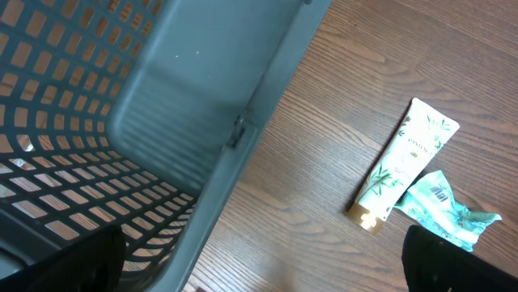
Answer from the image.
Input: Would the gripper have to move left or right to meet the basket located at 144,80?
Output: Pretty sure it's left.
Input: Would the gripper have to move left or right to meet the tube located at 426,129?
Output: Pretty sure it's right.
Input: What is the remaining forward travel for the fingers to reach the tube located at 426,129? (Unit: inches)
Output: 11.5 inches more.
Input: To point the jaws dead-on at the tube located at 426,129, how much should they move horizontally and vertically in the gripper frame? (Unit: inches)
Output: Shift 9.8 inches right and 3.0 inches down.
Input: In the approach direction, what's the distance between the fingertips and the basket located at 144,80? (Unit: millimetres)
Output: Around 396 millimetres forward.
